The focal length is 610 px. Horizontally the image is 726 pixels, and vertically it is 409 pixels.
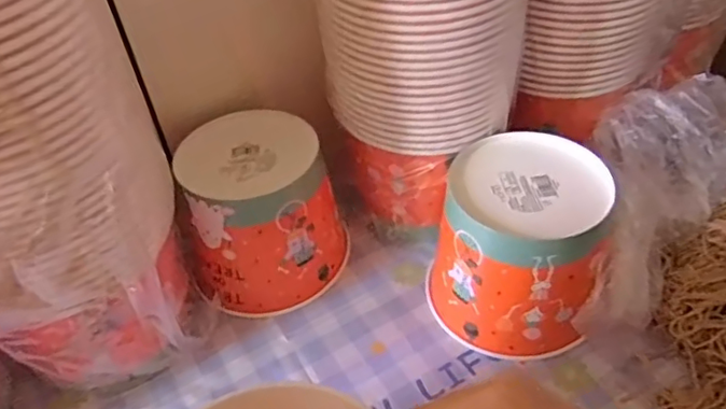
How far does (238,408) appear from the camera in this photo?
0.38 metres

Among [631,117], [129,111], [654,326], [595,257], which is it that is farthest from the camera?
[631,117]

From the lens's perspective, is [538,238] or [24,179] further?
[538,238]

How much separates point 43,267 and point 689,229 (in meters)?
0.52

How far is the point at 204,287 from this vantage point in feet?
1.87

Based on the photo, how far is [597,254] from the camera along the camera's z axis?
0.47m

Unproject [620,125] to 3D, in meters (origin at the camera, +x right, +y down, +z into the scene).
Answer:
(0.248, -0.076, 0.582)

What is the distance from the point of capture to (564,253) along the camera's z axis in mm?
456

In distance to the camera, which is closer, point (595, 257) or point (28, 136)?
point (28, 136)

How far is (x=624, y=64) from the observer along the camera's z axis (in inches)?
22.39

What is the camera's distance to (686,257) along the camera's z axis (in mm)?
542

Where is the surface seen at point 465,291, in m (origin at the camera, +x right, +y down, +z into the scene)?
(0.086, 0.073, 0.510)

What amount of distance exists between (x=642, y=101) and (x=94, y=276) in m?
0.49

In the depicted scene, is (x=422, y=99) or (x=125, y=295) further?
(x=422, y=99)

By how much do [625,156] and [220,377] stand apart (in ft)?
1.42

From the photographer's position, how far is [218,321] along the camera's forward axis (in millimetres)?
570

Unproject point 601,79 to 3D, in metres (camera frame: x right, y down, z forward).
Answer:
(0.225, -0.118, 0.572)

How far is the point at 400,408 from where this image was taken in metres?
0.50

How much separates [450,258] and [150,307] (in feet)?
0.79

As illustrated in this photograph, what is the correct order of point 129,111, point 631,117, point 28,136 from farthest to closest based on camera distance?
point 631,117 > point 129,111 > point 28,136

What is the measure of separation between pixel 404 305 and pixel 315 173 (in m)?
0.15

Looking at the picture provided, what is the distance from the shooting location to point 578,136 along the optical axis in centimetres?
61.0

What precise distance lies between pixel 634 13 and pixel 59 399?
0.60 metres
